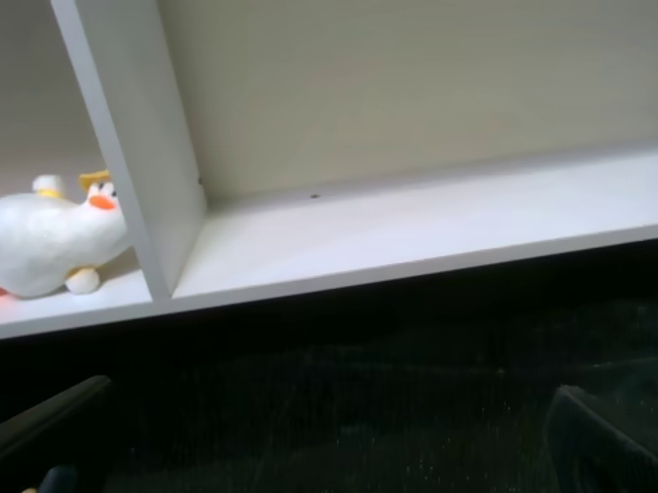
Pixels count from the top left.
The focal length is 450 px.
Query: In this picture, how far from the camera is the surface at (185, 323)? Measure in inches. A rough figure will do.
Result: The depth is 17 inches.
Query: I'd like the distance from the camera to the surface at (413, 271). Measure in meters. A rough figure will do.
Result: 0.32 meters.
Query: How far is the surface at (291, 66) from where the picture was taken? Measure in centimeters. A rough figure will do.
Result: The depth is 40 centimeters.
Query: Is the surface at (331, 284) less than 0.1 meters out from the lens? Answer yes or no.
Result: no
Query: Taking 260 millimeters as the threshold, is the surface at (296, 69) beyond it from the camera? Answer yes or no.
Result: yes
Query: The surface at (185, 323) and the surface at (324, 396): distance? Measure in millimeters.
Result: That's roughly 174 millimeters.
